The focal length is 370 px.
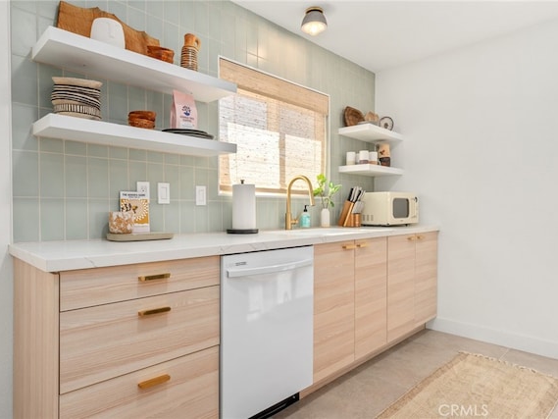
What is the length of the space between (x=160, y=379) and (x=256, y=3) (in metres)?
2.25

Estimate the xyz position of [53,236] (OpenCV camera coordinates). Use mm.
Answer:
(-1013, 124, 1630)

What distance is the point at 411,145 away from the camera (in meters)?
3.41

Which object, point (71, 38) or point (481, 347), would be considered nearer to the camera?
point (71, 38)

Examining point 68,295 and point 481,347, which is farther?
point 481,347

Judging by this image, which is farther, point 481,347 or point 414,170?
point 414,170

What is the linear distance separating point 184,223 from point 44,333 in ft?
3.29

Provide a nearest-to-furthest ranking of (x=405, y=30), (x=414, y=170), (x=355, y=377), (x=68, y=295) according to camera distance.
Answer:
(x=68, y=295) < (x=355, y=377) < (x=405, y=30) < (x=414, y=170)

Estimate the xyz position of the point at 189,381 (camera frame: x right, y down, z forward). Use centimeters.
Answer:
(-35, 67, 143)

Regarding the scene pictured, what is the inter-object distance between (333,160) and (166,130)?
1723 millimetres

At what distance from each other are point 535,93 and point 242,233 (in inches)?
93.7

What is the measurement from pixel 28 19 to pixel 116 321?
1375 millimetres

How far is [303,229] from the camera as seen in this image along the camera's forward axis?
2.70 meters

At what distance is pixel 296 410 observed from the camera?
1.93 m

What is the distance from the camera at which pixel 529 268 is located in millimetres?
2759

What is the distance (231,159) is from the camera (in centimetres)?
244

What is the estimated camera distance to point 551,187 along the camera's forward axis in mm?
2659

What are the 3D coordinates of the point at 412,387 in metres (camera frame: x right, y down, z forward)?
(0.79, 1.05, 2.19)

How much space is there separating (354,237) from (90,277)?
151 centimetres

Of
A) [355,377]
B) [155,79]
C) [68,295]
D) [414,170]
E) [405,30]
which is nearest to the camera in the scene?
[68,295]

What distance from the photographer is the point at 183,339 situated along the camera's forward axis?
1400 mm

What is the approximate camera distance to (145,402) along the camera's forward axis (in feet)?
4.27

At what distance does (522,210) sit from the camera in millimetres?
2786
